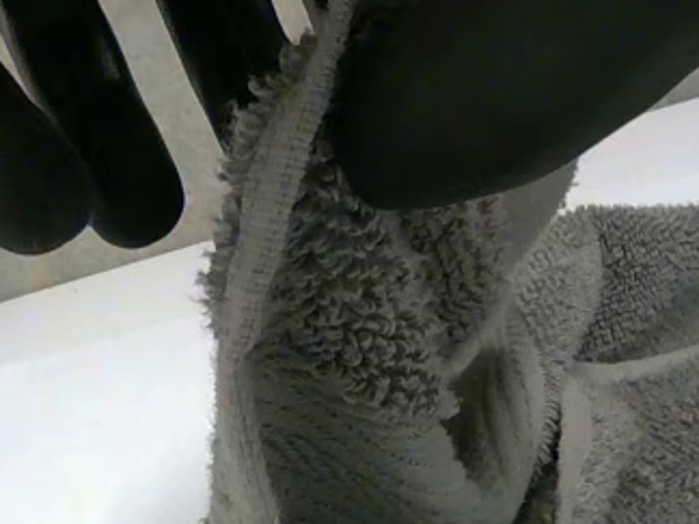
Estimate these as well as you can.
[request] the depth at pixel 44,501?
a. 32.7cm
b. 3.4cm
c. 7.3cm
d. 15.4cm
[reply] a.
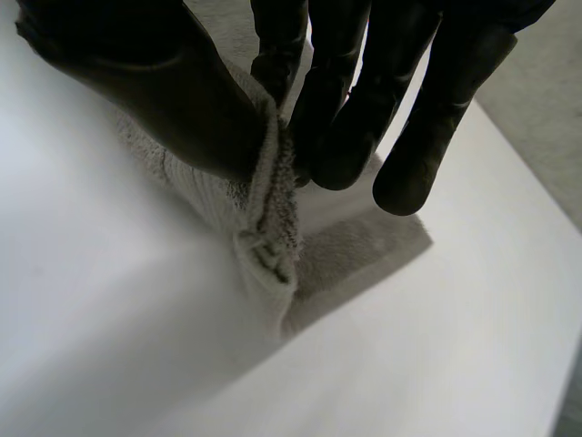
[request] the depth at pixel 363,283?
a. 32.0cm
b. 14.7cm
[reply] a.
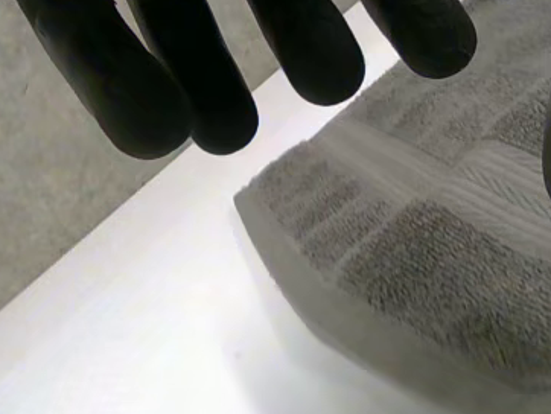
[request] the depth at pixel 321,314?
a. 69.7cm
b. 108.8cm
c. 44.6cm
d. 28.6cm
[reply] d.
